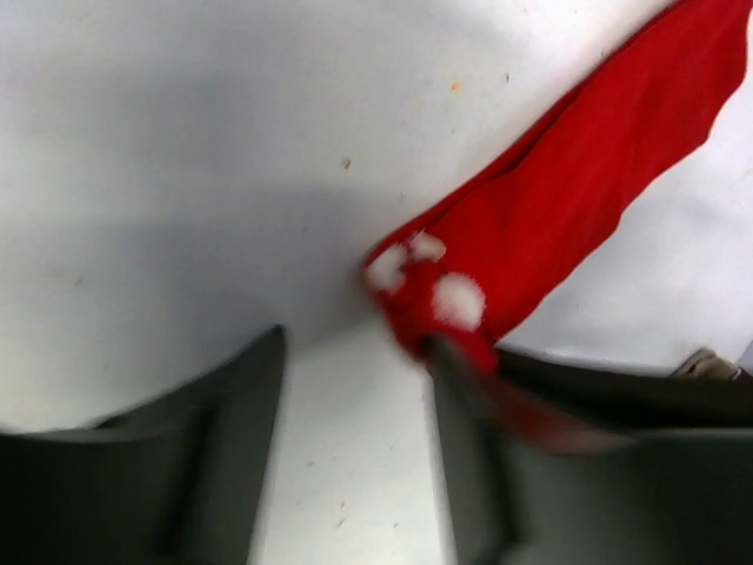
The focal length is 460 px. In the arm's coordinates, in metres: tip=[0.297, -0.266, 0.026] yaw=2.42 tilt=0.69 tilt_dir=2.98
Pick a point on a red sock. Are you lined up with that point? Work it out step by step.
Red sock: pixel (466, 270)
Going straight down, the gripper lands at: (331, 316)
Error right in the image ≈ 0.050 m
Error up in the image ≈ 0.010 m
Image right, in the arm's axes = (cos(yaw), sin(yaw)) = (cos(2.42), sin(2.42)) = (-0.751, 0.661)
Image up, in the arm's axes = (-sin(yaw), cos(yaw)) = (-0.661, -0.751)
Move = error right × image right + error up × image up = 0.050 × (-0.751, 0.661) + 0.010 × (-0.661, -0.751) = (-0.044, 0.026) m
Target = tip + move = (0.297, -0.266) + (-0.044, 0.026) = (0.253, -0.240) m
Distance to move = √((-0.044)² + 0.026²) = 0.051 m
Lined up (within 0.02 m)? 0.051 ≥ 0.02, so no
